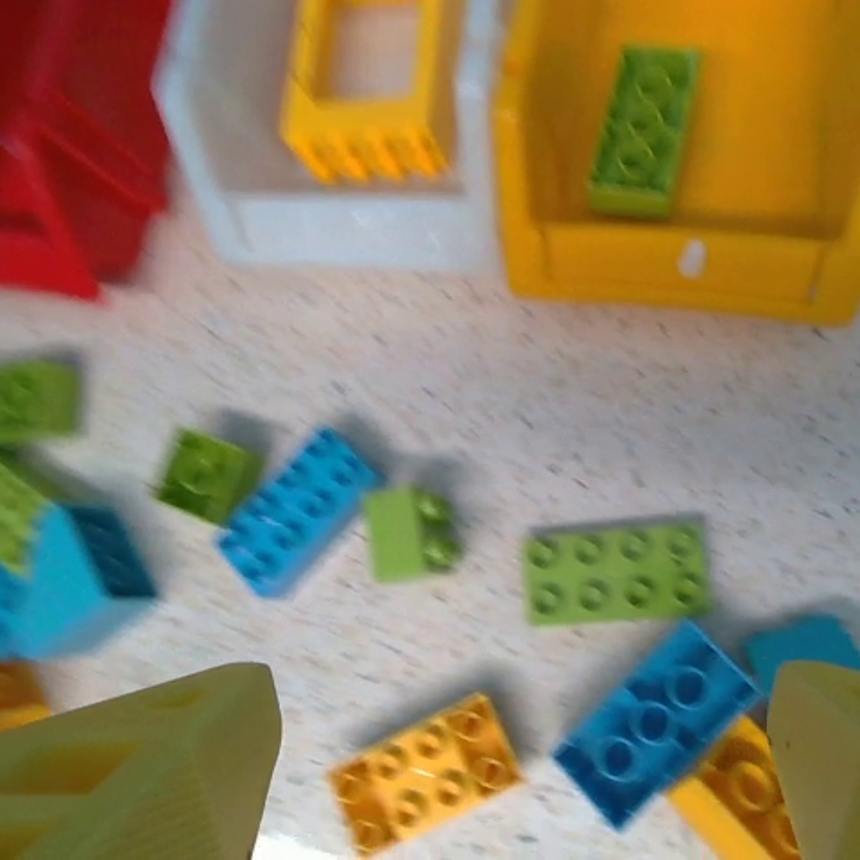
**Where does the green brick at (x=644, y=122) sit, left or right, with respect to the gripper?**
right

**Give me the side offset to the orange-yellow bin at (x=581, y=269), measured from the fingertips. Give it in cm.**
2.2 cm right

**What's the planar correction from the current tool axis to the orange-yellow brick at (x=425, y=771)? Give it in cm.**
3.1 cm left and 13.3 cm down

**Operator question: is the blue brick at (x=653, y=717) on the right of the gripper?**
yes

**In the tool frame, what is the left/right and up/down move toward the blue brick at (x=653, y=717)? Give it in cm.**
4.3 cm right and 10.7 cm down

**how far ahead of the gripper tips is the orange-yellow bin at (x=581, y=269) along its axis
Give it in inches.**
7.0 in

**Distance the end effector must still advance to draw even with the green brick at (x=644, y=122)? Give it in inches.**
8.9 in

